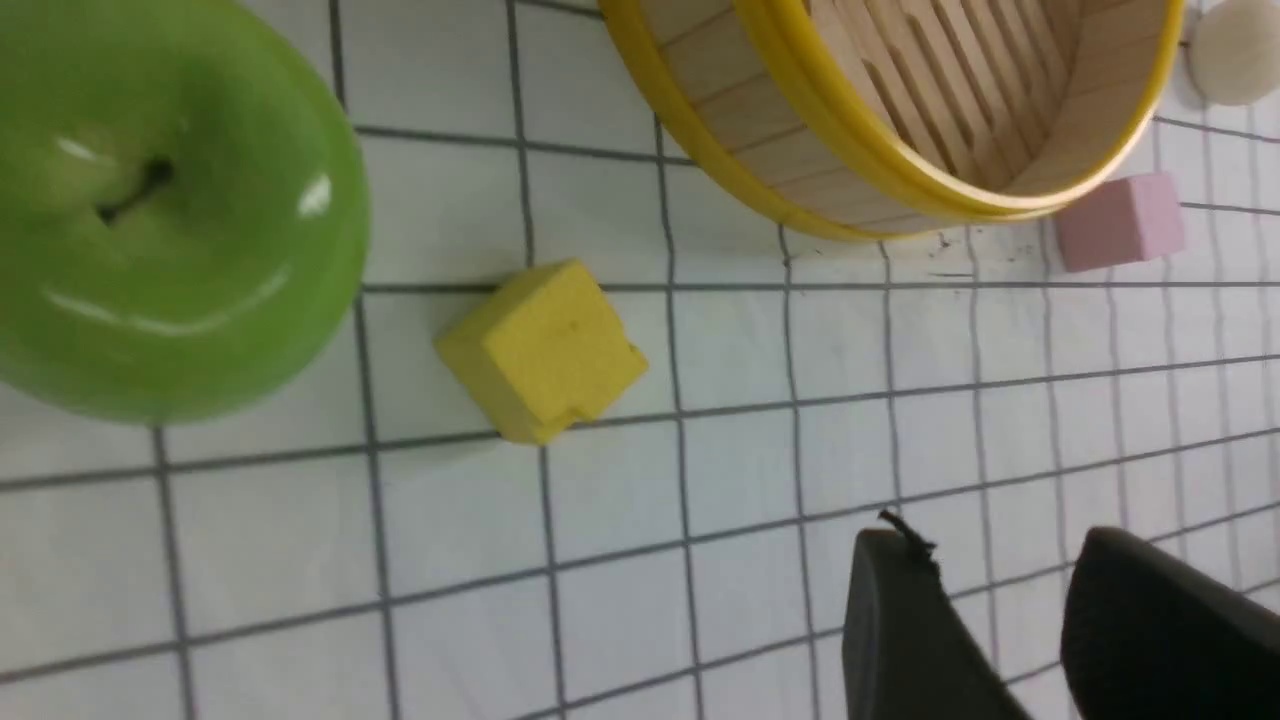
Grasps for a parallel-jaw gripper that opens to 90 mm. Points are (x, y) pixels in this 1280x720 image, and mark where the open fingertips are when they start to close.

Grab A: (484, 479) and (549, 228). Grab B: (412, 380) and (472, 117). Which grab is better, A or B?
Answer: A

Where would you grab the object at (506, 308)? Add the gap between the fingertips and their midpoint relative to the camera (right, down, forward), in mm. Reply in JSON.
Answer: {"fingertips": [[455, 253], [583, 445]], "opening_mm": 64, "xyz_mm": [-33, -5, 245]}

